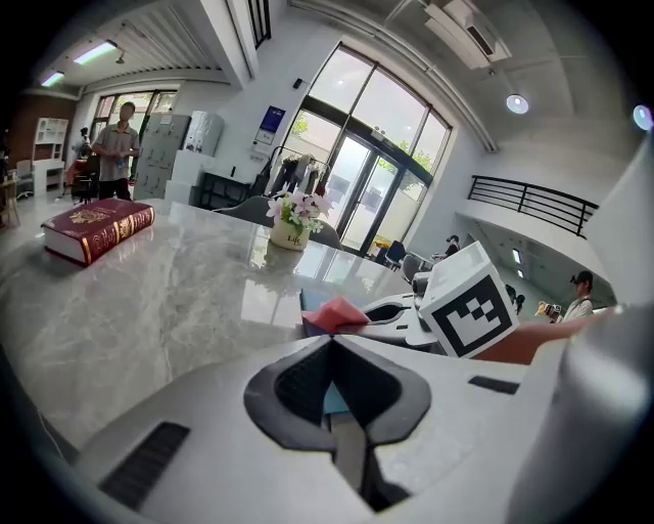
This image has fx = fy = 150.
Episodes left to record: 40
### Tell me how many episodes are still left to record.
There are 40 episodes left to record.

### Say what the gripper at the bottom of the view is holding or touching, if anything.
The nearest gripper doesn't appear to be holding anything.

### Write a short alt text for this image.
Gripper's view of a glossy table in a bright, high-ceilinged room

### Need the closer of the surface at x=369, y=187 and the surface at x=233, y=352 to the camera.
The surface at x=233, y=352.

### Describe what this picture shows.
A fisheye view from a gripper shows a glossy marble-patterned table with a thick red book, a pot of flowers and another gripper device near a red item, in a bright room with tall windows and a few people.

